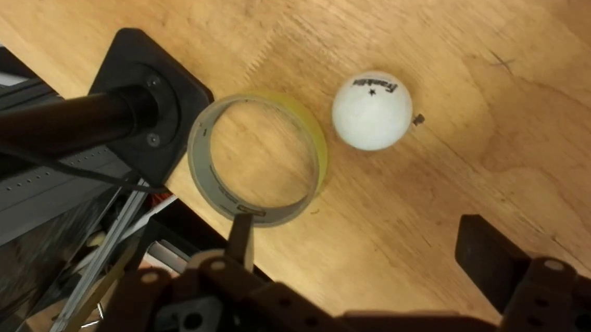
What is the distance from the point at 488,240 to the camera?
0.14m

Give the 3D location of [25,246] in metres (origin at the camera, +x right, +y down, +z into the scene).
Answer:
(-0.879, 0.262, 1.212)

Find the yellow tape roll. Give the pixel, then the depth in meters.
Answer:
(318, 141), 0.220 meters

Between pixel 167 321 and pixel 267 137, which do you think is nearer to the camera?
pixel 167 321

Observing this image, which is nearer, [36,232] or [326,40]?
[326,40]

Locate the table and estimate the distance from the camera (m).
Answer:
(392, 214), 0.235 m

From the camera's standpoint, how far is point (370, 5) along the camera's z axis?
0.662ft

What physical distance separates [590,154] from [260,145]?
7.00 inches

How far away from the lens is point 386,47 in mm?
206

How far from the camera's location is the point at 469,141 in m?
0.21

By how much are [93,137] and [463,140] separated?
19.7 centimetres

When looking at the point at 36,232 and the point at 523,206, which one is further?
the point at 36,232

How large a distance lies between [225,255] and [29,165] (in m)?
0.11

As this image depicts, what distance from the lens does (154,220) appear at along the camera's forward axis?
80.3 cm

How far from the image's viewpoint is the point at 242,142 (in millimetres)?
247

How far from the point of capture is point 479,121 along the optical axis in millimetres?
206

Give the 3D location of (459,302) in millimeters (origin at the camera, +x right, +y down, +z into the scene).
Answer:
(103, 86, 241)

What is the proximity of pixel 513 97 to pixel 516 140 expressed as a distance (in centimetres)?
2.3

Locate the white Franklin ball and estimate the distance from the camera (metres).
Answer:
(372,112), 0.182 metres

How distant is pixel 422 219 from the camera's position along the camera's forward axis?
9.09 inches
